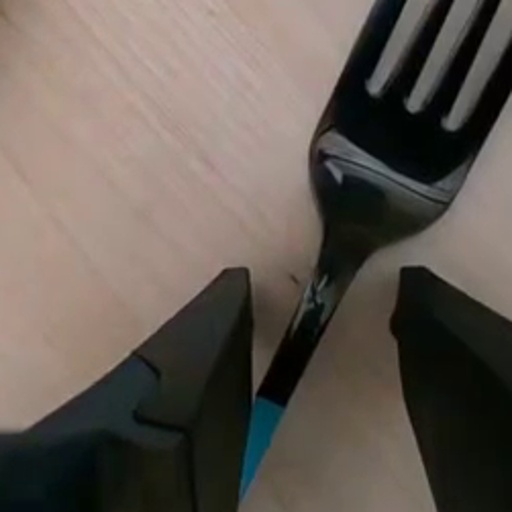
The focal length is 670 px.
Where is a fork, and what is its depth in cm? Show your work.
Location: (390, 154)
Edge pixels: (325, 110), (463, 179)
Apparent size = sqrt((463 - 325)**2 + (179 - 110)**2) = 154 px
Actual size ~ 2.3 cm
Distance from the camera = focal length * actual size / apparent size = 670 * 2.3 / 154 = 10.0 cm
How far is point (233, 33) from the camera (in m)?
0.108
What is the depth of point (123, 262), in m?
0.107
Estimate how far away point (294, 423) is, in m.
0.103
